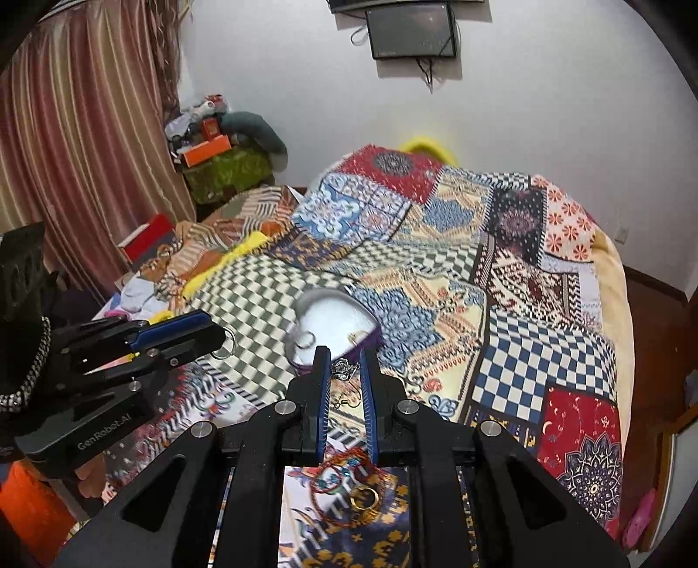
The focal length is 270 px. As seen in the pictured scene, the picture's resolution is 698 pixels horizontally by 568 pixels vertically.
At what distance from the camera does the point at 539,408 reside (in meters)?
0.192

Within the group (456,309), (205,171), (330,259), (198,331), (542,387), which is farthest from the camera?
(205,171)

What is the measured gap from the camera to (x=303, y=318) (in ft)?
0.988

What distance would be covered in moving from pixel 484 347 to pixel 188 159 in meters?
1.624

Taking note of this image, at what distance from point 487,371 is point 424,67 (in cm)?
131.4

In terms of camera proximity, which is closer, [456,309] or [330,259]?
[456,309]

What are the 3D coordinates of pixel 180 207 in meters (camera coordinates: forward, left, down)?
(1.580, 1.108, -0.568)

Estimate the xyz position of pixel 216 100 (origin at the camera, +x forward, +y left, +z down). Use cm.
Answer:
(129.2, 79.7, -121.4)

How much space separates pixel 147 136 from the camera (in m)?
1.236

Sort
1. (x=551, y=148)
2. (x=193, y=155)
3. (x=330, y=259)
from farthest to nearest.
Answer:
(x=193, y=155), (x=551, y=148), (x=330, y=259)

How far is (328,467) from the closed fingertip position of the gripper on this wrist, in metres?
0.113

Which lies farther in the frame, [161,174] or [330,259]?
[161,174]

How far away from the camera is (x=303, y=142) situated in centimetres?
149.0

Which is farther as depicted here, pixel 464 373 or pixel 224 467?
pixel 464 373

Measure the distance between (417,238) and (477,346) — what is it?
0.303 m

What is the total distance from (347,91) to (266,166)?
76.3 cm

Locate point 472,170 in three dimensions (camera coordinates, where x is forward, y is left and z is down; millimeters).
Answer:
(1159, -674, -602)

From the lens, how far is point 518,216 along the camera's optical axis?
50.4 centimetres

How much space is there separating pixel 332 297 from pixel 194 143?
1580 millimetres

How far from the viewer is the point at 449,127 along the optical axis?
1.067 m

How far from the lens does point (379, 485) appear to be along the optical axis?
0.160 metres

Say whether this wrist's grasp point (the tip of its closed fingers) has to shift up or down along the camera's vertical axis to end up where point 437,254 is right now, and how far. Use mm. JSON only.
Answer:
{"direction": "up", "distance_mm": 86}

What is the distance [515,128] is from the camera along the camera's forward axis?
88.6 cm

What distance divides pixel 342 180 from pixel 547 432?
598 millimetres

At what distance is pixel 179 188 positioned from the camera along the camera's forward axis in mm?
1515

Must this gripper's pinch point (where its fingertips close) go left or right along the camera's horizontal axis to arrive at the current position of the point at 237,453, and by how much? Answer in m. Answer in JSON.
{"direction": "left", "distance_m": 0.030}

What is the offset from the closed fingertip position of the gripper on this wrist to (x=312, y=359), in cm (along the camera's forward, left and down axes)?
(13.3, 2.9, 3.4)
